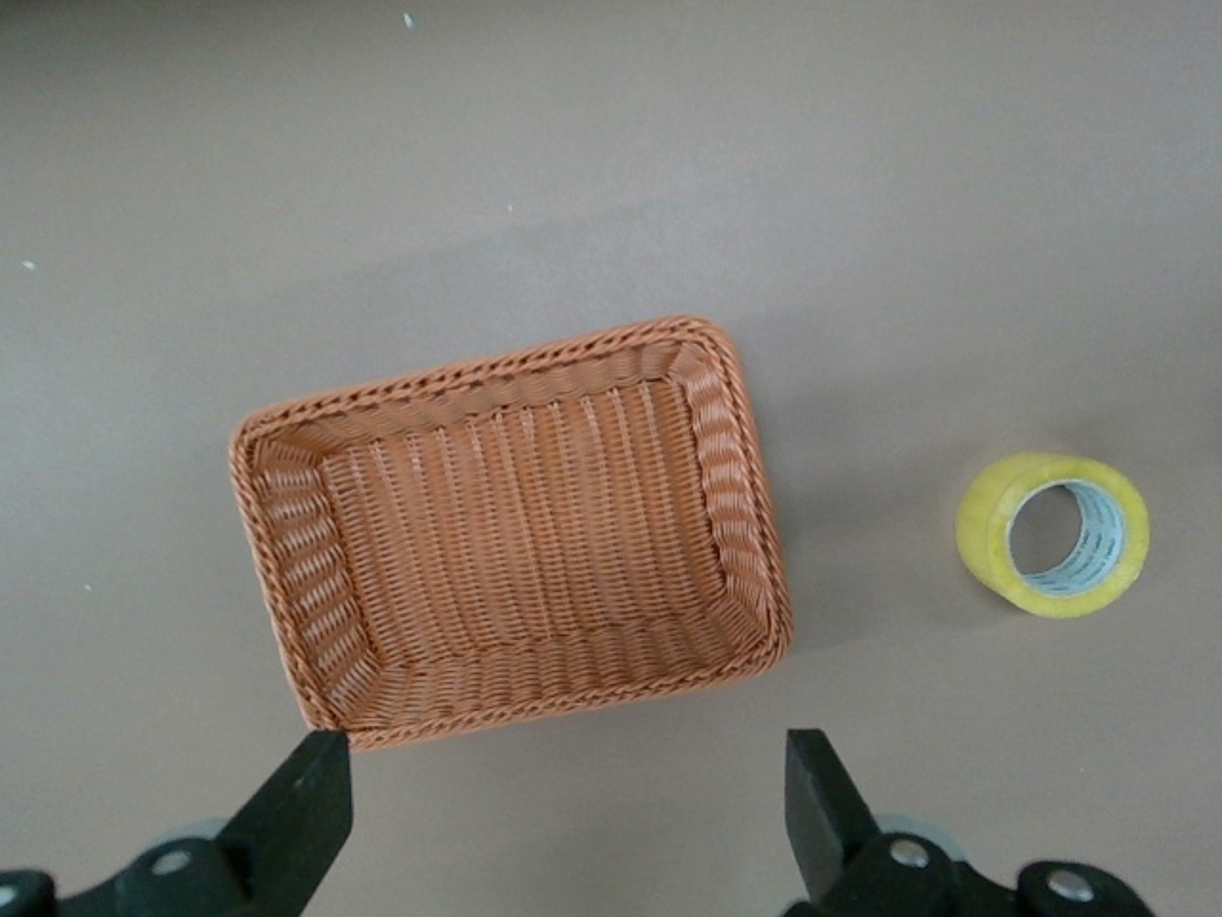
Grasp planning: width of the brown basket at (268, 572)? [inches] 9.4 in
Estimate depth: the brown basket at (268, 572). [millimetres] 494 mm
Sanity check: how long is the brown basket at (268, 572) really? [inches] 13.4 in
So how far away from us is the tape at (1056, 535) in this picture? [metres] 0.539 m
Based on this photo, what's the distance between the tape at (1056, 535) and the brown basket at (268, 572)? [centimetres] 55.9 cm
